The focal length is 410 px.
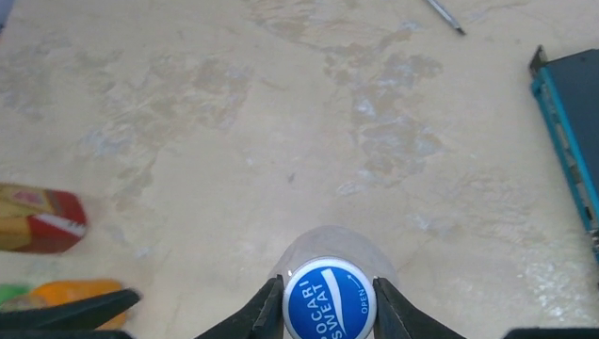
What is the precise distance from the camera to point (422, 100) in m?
0.42

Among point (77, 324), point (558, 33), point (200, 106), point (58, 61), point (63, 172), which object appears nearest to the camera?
point (77, 324)

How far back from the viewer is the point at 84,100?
0.55 meters

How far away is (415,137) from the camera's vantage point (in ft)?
1.35

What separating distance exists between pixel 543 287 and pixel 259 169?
30.4cm

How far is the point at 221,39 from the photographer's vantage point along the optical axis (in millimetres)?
508

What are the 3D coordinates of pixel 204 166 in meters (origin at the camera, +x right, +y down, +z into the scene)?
(-0.106, -0.003, 0.475)

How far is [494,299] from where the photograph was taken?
0.35m

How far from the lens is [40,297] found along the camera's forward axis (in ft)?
1.25

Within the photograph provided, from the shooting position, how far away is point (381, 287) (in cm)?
12.5

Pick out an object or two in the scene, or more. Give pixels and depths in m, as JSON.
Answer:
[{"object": "blue cap", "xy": [329, 305], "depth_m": 0.123}]

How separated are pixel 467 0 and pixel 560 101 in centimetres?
15.9

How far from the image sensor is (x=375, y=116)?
0.43m

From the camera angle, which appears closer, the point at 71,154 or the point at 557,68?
the point at 557,68

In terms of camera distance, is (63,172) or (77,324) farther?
(63,172)

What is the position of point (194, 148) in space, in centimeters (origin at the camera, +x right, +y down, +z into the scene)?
(-11.9, -2.4, 48.4)

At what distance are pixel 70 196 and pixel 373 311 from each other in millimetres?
476

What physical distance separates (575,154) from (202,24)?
43.3cm
